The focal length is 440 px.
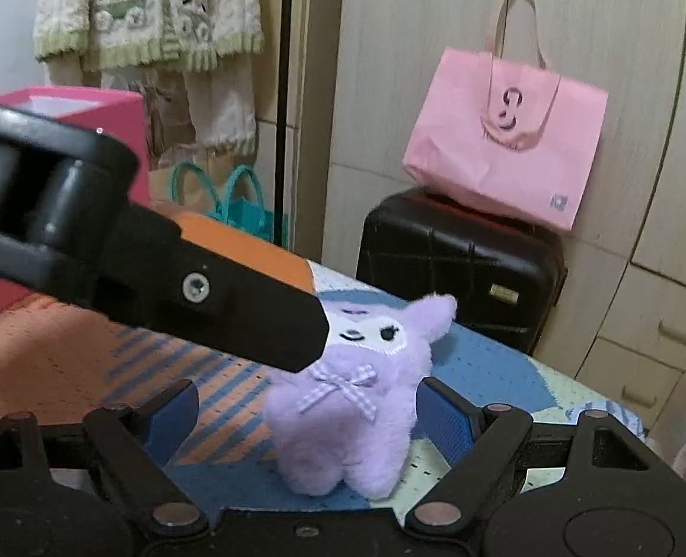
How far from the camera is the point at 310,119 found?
3.810ft

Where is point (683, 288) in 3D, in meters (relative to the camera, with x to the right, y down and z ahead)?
(0.714, 0.016, 0.719)

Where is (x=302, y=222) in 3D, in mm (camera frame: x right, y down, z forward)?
(-107, -150, 1181)

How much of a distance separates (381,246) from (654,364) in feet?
2.273

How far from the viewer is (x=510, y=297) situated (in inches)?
26.84

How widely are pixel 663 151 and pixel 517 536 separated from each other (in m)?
0.877

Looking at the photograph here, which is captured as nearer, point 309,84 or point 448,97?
point 448,97

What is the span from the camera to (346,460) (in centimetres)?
15.4

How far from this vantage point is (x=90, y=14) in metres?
0.701

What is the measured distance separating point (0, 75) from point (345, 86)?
1.158 m

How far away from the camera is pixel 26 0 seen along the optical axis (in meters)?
0.961

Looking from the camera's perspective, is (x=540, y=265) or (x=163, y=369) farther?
(x=540, y=265)

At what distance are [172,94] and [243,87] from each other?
293 mm

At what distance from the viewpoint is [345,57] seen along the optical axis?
880mm

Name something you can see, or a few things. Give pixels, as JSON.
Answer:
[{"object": "pink box", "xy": [76, 113]}]

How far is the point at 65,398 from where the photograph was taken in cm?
18.1

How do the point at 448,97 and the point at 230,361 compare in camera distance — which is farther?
the point at 448,97

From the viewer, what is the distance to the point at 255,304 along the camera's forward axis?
9.3 cm
